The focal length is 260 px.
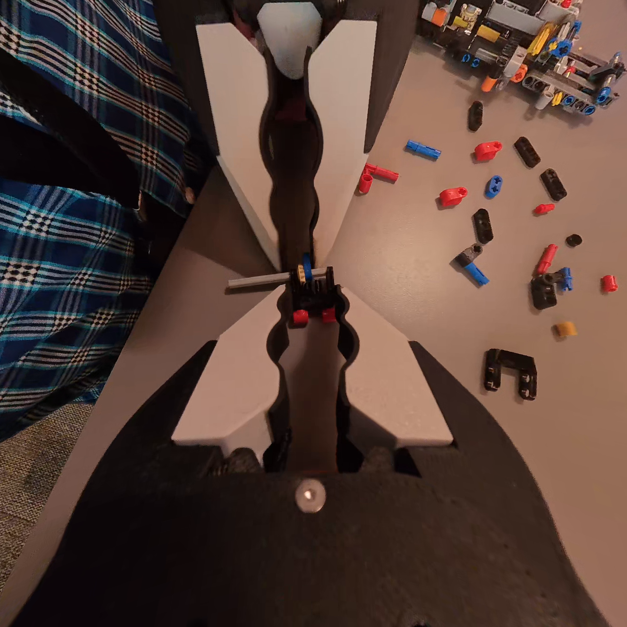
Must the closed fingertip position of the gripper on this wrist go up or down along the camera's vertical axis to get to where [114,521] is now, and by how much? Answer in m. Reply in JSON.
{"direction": "down", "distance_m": 0.054}

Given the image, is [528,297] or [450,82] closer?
[528,297]

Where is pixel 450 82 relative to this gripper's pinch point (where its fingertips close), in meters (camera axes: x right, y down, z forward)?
(0.104, -0.161, 0.048)

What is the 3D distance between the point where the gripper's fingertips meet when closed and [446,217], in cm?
10.2

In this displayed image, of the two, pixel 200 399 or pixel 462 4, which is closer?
pixel 200 399

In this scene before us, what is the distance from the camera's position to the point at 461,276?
0.538 ft

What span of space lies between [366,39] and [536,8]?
0.193 m

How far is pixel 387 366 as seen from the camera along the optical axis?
83 mm

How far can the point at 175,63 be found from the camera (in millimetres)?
101

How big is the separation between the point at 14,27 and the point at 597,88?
0.326 m

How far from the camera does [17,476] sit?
749mm

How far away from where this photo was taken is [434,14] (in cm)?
19.2

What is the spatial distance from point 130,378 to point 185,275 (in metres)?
0.062

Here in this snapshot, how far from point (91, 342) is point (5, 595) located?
11.2 cm

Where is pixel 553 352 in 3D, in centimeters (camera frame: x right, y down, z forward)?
(14.2, 2.3, 15.6)

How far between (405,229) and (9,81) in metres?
0.175

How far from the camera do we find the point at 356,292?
15.8 centimetres

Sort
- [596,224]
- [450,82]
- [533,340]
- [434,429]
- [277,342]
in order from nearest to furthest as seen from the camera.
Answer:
[434,429] < [277,342] < [533,340] < [596,224] < [450,82]

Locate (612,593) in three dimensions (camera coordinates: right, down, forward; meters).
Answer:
(0.146, 0.137, 0.128)

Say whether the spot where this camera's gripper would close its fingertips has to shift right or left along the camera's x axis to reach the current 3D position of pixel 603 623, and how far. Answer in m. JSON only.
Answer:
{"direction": "right", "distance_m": 0.043}

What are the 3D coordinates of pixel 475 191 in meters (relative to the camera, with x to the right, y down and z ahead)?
(0.110, -0.083, 0.179)

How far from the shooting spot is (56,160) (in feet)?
0.281

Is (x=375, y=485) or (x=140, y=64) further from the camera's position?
(x=140, y=64)

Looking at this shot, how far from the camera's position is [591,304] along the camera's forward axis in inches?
6.48

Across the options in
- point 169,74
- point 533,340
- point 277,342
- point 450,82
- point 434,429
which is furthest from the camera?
point 450,82

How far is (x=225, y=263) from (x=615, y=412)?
0.240 meters

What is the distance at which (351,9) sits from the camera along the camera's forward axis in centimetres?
9.3
